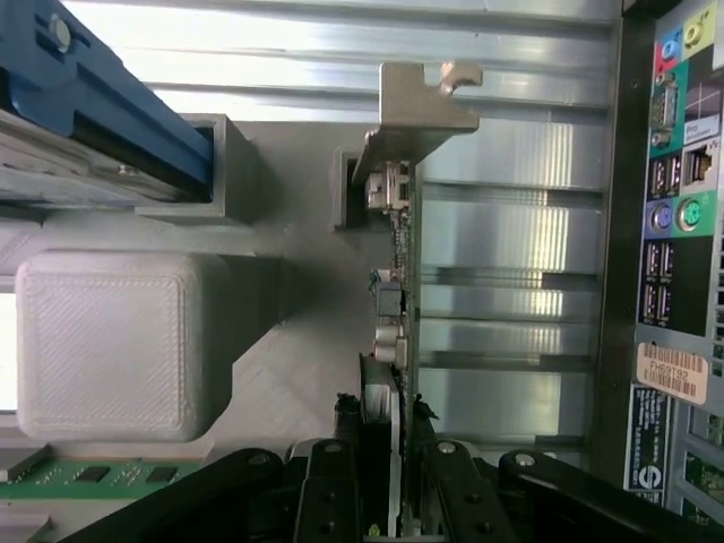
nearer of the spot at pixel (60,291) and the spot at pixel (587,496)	The spot at pixel (60,291).
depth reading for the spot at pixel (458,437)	21.2cm.
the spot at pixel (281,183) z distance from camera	20.0cm.
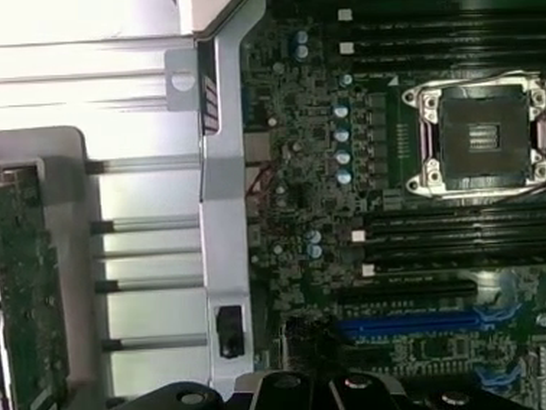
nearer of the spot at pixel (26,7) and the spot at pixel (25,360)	The spot at pixel (25,360).
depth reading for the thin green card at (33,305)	32.9cm.
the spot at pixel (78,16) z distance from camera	36.6cm.
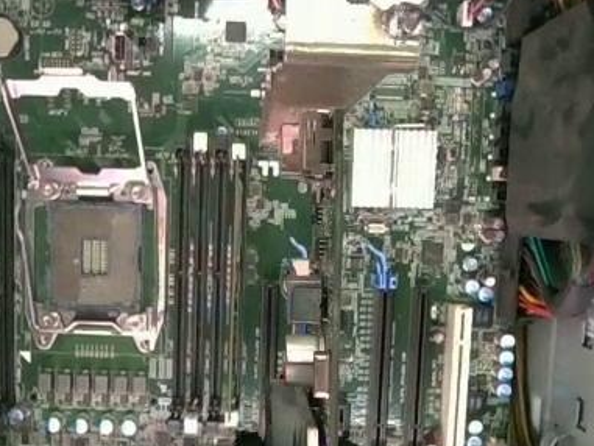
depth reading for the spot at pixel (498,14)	33.6cm.
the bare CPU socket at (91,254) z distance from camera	32.5cm.
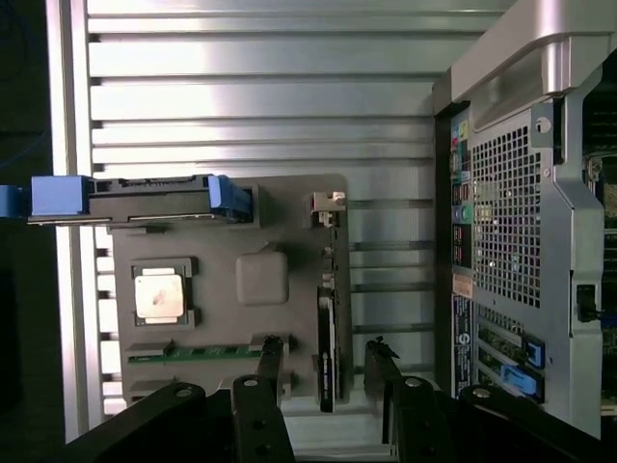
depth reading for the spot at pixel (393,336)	36.5cm.
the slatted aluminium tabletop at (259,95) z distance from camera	35.4cm.
